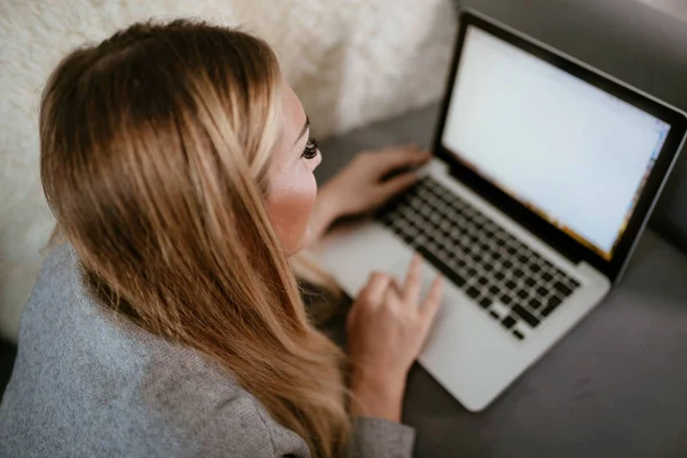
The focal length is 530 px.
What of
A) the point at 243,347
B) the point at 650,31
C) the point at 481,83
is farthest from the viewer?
the point at 481,83

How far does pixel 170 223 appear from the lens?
38 cm

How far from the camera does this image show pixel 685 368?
0.59 m

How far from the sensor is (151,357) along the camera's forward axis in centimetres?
42

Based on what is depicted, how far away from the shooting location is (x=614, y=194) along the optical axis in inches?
23.3

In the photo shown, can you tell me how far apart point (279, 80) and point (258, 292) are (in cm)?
18

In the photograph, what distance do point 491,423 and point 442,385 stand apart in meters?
0.06

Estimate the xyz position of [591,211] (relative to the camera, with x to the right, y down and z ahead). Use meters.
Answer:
(0.29, -0.02, 0.62)

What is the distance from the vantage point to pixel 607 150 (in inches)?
23.0

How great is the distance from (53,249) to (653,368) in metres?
0.67

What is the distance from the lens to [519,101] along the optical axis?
66cm

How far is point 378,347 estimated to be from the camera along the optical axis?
24.7 inches

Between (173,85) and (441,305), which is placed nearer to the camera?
(173,85)

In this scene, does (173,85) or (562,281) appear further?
(562,281)

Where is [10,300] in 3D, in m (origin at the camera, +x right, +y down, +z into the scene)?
(-0.45, 0.10, 0.71)

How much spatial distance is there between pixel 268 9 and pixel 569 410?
60 centimetres

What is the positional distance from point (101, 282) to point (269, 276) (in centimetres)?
15

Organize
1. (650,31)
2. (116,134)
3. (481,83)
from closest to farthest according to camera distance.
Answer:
(116,134) → (650,31) → (481,83)

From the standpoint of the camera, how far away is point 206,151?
1.21 ft

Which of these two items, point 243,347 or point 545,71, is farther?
point 545,71

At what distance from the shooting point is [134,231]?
385 mm

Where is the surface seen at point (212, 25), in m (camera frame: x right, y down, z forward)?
(-0.11, -0.18, 0.46)

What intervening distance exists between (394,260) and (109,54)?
44 centimetres
